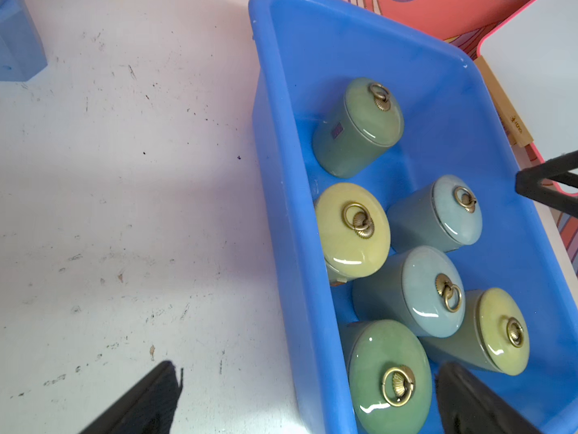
pixel <244, 161> camera distance	31 cm
closer one (pixel <172, 95>, pixel <476, 380>)	pixel <476, 380>
pixel <54, 68> z distance from camera	27 cm
range to pixel <322, 20>	26 cm
Distance (pixel <322, 20>, pixel <60, 177>)	27 cm
viewer distance to pixel <60, 177>	24 cm
pixel <240, 306> range from camera	26 cm
